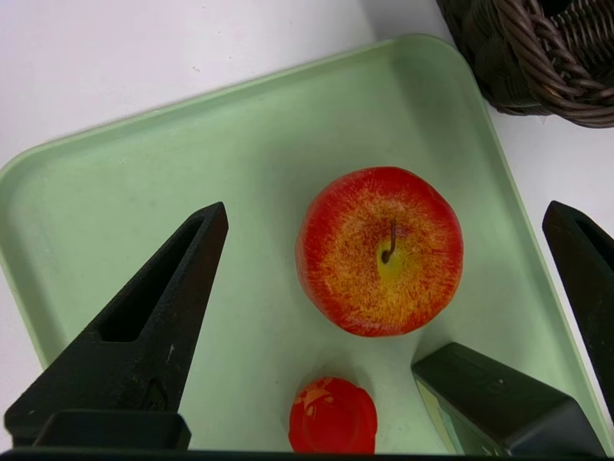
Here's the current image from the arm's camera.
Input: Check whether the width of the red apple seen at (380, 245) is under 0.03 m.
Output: No
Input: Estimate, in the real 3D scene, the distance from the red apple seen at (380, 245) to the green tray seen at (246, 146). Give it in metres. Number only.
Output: 0.103
